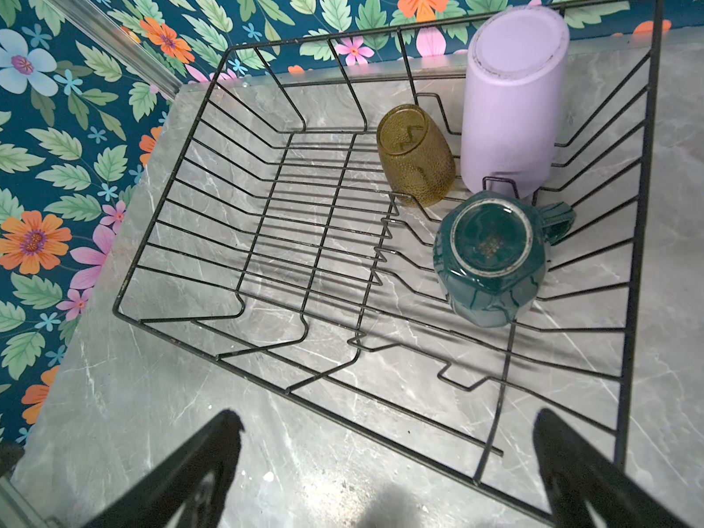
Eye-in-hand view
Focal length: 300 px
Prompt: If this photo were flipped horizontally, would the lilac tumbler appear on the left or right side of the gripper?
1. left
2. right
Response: 1

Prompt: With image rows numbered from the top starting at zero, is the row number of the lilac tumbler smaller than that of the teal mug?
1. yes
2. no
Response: 1

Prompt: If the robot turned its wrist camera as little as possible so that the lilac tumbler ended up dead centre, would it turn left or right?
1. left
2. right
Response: 2

